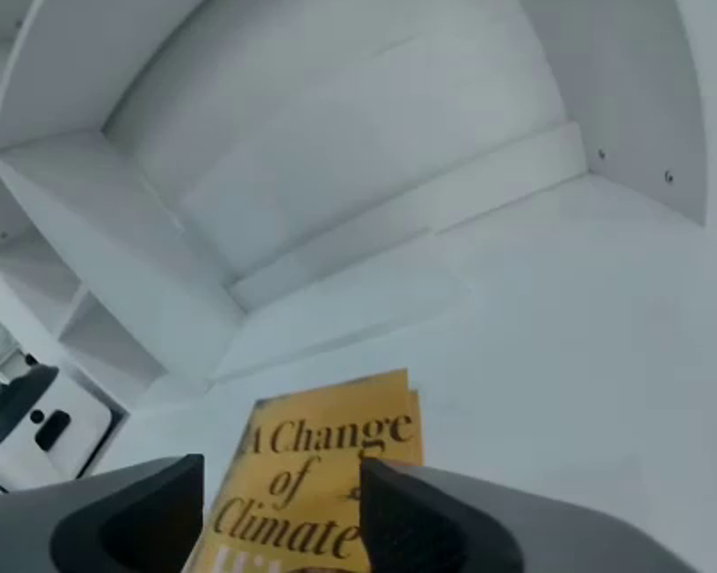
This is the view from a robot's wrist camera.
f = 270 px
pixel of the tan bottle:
Tan bottle not visible.
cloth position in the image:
Not in this picture.
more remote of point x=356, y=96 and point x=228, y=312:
Point x=228, y=312.
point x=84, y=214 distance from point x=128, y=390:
16.2 inches.
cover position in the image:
x=303, y=543
